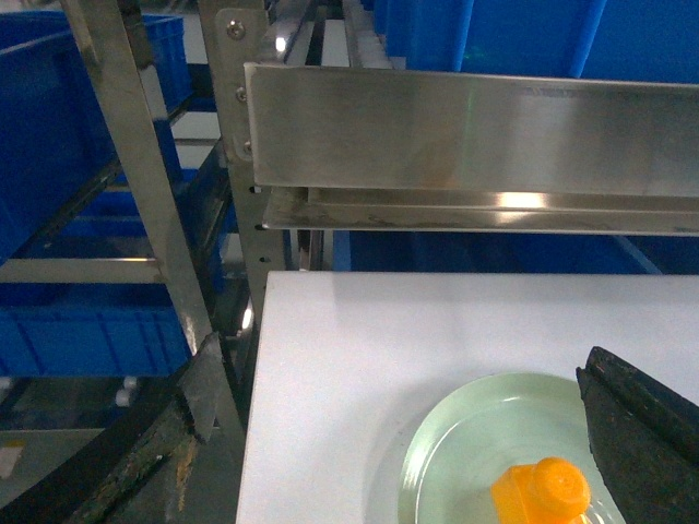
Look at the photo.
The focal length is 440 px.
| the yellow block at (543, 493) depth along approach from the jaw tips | 4.4 cm |
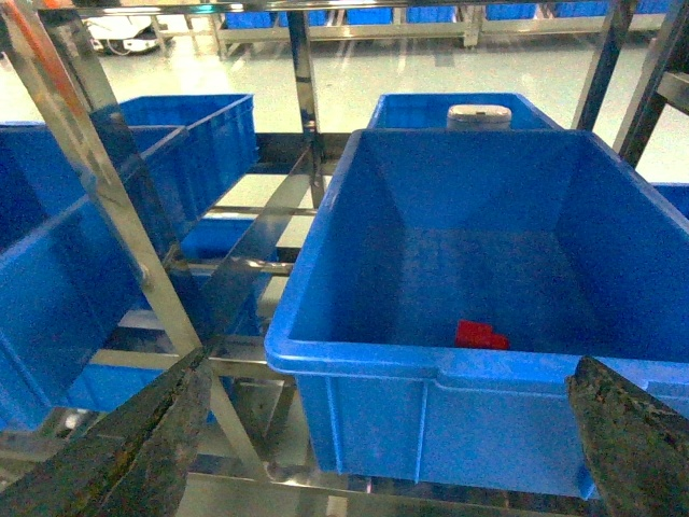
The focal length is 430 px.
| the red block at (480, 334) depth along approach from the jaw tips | 29.3 cm |
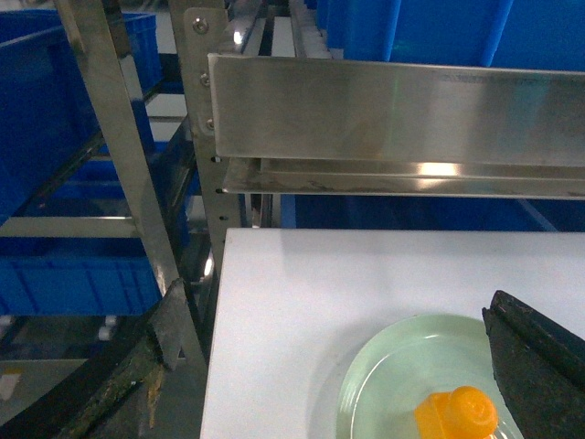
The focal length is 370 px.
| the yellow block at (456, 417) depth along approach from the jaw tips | 4.4 cm |
